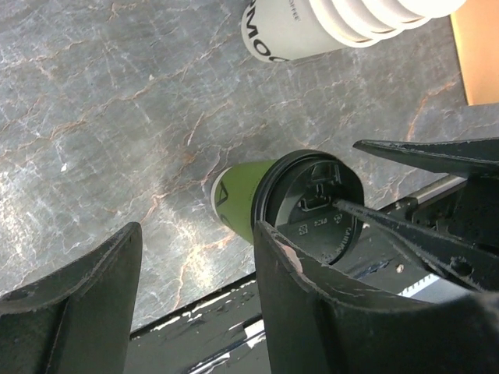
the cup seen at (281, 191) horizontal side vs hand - right
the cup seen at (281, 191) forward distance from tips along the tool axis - 2 inches
